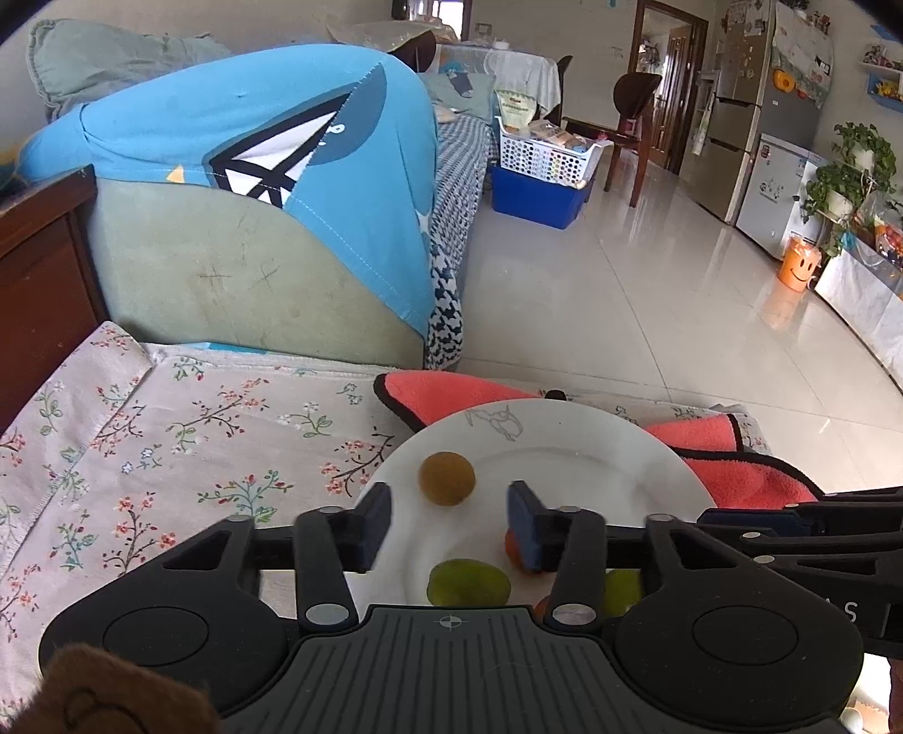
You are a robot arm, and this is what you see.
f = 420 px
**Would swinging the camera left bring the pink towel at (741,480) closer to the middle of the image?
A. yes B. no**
B.

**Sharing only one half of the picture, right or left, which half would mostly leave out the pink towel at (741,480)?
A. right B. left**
B.

